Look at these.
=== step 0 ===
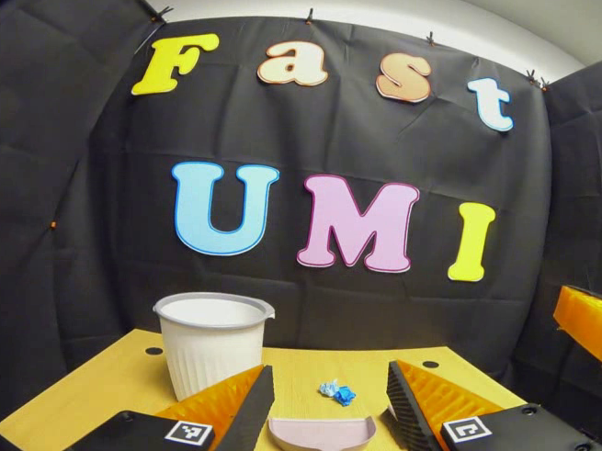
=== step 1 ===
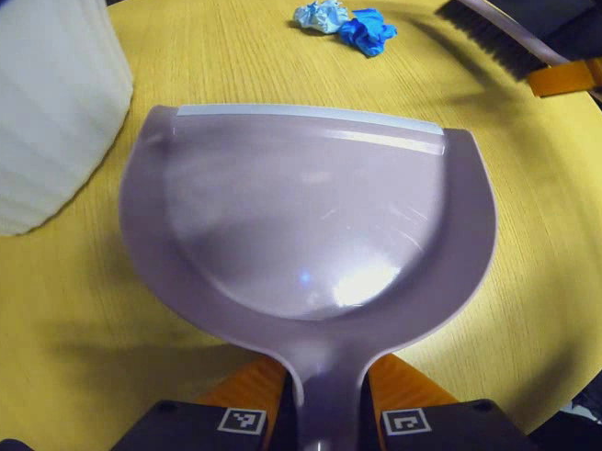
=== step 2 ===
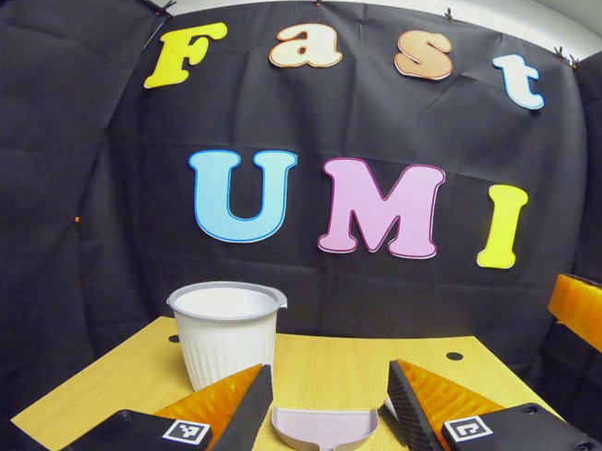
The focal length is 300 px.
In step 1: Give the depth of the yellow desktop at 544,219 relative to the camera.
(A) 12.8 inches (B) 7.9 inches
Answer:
(B) 7.9 inches
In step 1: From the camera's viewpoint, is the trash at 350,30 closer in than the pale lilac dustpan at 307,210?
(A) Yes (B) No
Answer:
(B) No
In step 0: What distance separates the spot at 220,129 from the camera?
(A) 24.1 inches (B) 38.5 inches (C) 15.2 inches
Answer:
(B) 38.5 inches
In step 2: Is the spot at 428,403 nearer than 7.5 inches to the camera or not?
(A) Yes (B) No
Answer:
(A) Yes
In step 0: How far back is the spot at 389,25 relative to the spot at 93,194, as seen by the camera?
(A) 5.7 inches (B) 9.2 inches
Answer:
(B) 9.2 inches
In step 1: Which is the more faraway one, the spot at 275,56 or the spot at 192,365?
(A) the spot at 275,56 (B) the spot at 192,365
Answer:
(A) the spot at 275,56
